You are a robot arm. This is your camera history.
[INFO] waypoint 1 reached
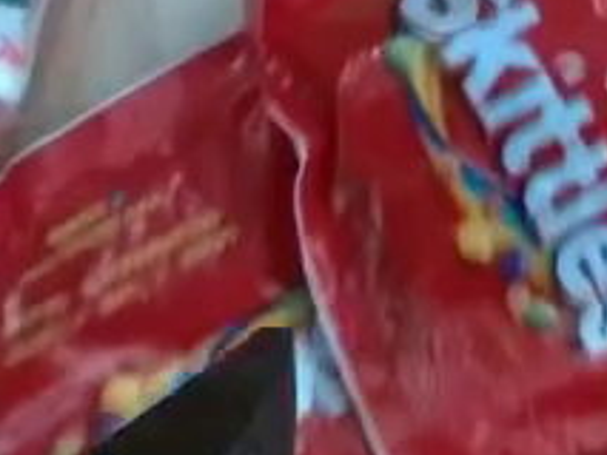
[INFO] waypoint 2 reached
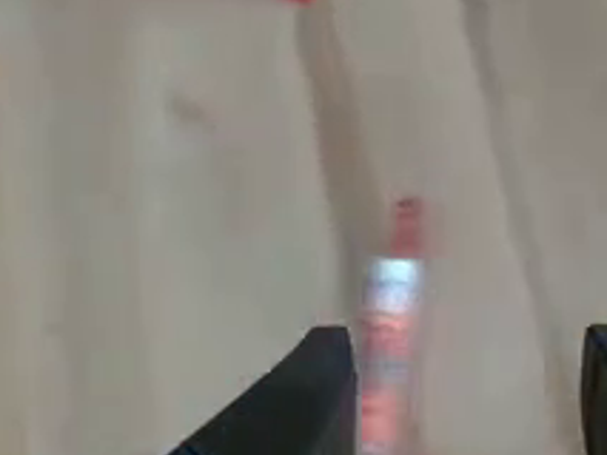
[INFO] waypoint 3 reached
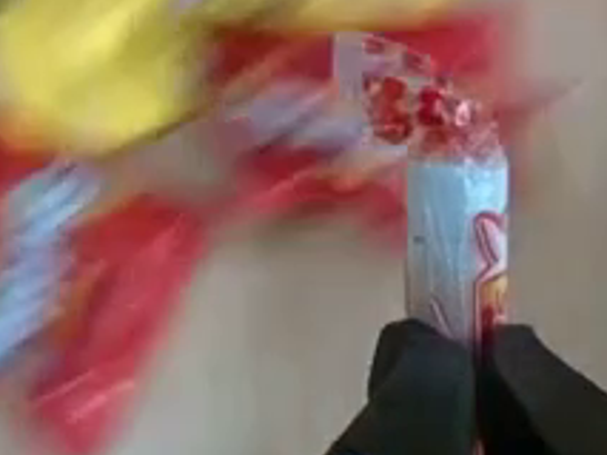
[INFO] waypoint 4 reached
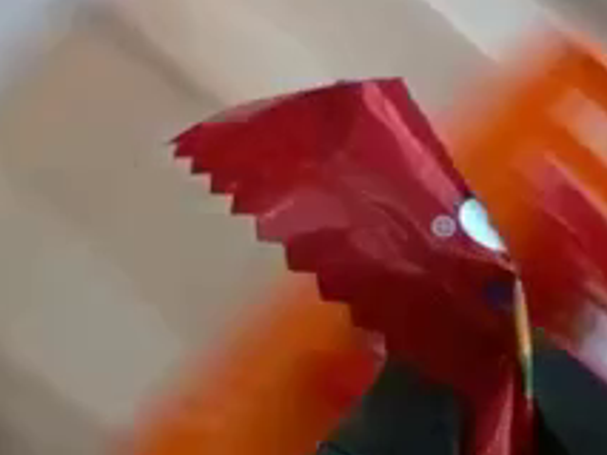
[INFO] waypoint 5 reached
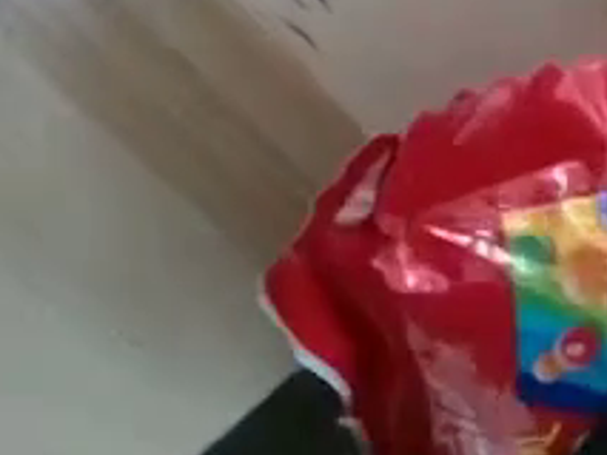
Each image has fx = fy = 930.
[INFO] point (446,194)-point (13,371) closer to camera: Point (446,194).
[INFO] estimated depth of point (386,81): 9.6 centimetres.
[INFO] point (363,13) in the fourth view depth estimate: 29.5 centimetres.
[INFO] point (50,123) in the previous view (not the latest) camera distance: 26.7 centimetres.
